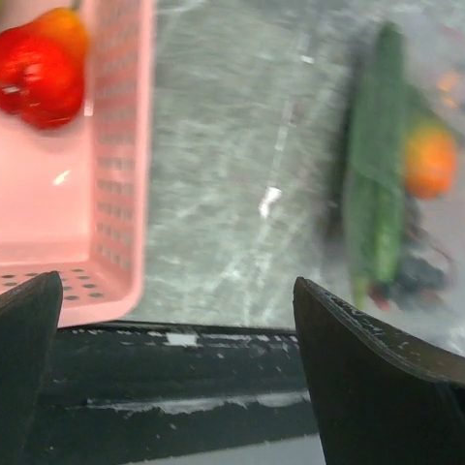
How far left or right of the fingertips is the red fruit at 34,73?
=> Measured left/right from the fingertips, the red fruit at 34,73 sits 0.081m left.
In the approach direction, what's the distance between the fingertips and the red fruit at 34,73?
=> The forward offset of the red fruit at 34,73 from the gripper's fingertips along the gripper's pointing direction is 0.128m.
